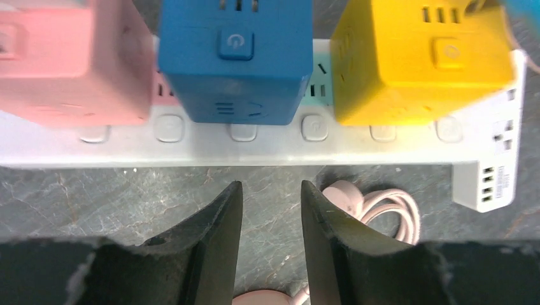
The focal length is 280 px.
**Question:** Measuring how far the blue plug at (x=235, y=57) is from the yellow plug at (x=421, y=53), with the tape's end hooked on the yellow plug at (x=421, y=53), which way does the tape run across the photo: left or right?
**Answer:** Left.

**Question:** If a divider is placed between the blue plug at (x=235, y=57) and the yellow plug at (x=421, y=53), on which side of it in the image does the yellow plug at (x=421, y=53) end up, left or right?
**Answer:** Right.

